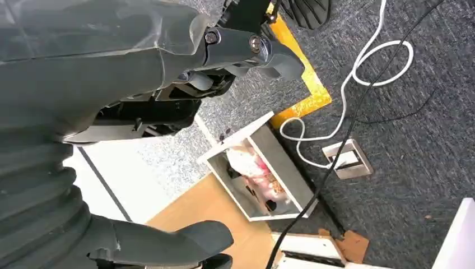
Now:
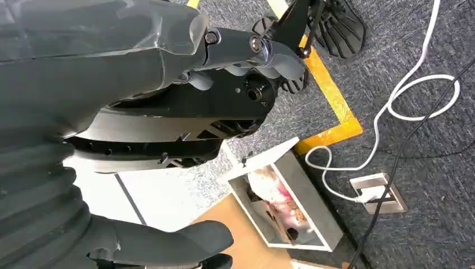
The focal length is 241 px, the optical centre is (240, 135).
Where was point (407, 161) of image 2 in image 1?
[371, 125]
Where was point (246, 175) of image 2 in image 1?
[224, 152]
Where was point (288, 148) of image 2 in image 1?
[264, 122]
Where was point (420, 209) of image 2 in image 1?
[383, 170]
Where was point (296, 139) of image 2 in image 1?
[271, 113]
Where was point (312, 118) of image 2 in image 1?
[285, 91]
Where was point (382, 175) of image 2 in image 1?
[351, 141]
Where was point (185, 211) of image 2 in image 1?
[167, 198]
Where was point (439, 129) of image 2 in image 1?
[397, 92]
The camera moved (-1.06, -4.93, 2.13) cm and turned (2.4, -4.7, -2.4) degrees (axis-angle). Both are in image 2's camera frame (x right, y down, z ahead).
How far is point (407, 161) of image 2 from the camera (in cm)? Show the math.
In image 1: (371, 125)
Lens distortion: small
With the camera's turn undone = (371, 125) rotated by (-2.4, 4.7, 2.4) degrees = (398, 141)
Shift in y = 141 − 161 = -20 px
Pixels from centre = 141 − 135 = 6 px
Depth = (focal length × move down − pixels from centre × move ahead) / shift = (241 × (-4.93) − 6 × 2.13) / (-20) = (-1188.13 − 12.78) / (-20) = -1200.91 / (-20) = 60.0 cm
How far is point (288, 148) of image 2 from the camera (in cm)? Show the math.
In image 1: (264, 122)
Lens distortion: small
With the camera's turn undone = (264, 122) rotated by (-2.4, 4.7, 2.4) degrees = (284, 133)
Shift in y = 133 − 148 = -15 px
Pixels from centre = 133 − 135 = -2 px
Depth = (focal length × move down − pixels from centre × move ahead) / shift = (241 × (-4.93) − (-2) × 2.13) / (-15) = (-1188.13 − (-4.26)) / (-15) = -1183.87 / (-15) = 78.9 cm
